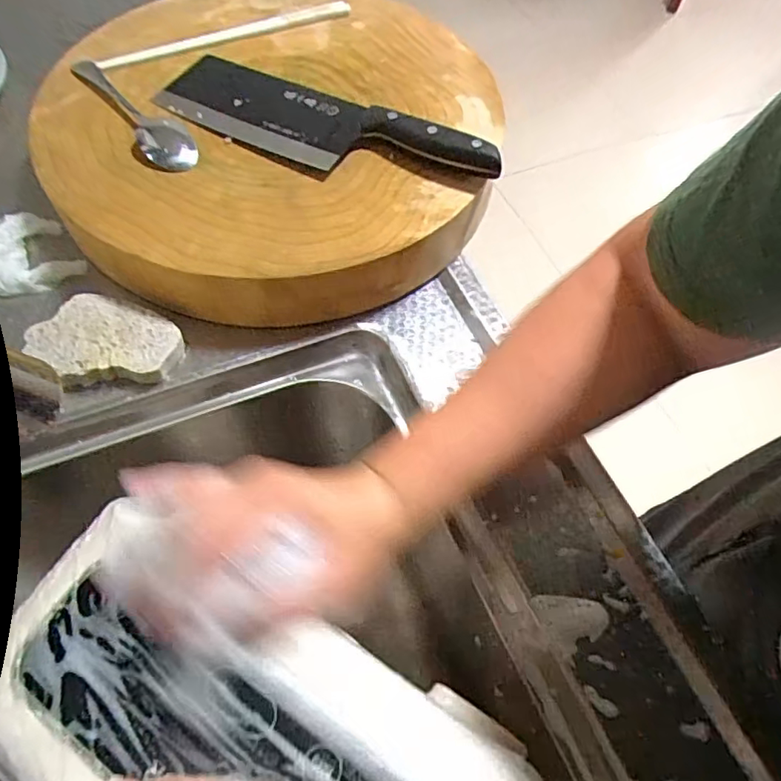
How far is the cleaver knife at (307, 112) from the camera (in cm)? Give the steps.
Edge pixels: (172, 81), (497, 178)
Actual size parallel to the image plane ≈ 27.3 cm
Size in the image = √((497 − 172)² + (178 − 81)²) = 339 px
Focal length ≈ 580 px
Distance = focal length × actual size ÷ size in the image = 580 × 27.3 ÷ 339 = 46.7 cm
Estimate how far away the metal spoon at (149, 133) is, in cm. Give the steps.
Edge pixels: (92, 61), (182, 172)
Actual size parallel to the image plane ≈ 11.5 cm
Size in the image = √((182 − 92)² + (172 − 61)²) = 143 px
Distance = focal length × actual size ÷ size in the image = 580 × 11.5 ÷ 143 = 46.6 cm
